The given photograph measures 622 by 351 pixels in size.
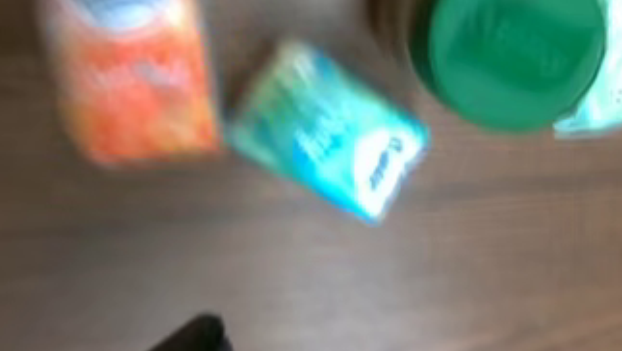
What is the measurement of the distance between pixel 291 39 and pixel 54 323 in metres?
0.17

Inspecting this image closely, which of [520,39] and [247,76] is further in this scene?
[247,76]

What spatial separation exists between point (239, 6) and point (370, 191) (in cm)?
9.5

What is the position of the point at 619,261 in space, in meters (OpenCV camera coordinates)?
(0.174, 0.049, 0.334)

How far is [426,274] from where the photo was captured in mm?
322

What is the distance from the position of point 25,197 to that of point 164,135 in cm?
7.4

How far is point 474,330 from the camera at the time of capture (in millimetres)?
339

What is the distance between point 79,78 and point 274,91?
7.0 cm

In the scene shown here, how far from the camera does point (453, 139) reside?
0.975 feet

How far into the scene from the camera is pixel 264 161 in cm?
26.6

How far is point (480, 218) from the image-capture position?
31.4 cm

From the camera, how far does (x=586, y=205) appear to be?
0.32 metres

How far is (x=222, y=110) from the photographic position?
0.28 metres

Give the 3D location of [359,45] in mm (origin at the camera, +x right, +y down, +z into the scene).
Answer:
(22, -58, 277)

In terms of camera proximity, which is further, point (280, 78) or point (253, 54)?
point (253, 54)

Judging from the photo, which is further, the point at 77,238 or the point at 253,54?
the point at 77,238

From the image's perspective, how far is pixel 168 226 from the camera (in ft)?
0.98

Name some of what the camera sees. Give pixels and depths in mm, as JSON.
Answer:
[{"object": "teal packet", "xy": [330, 128], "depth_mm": 258}]
